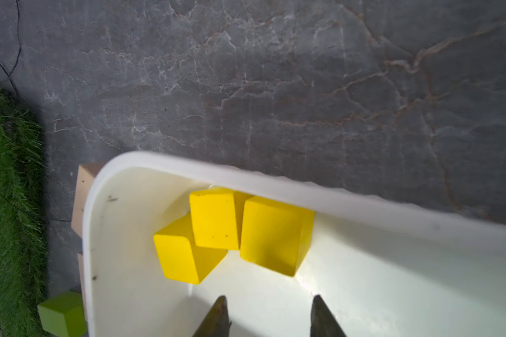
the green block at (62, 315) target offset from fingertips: left: 8.3 inches, then down: 4.8 inches, then forward: 3.1 inches
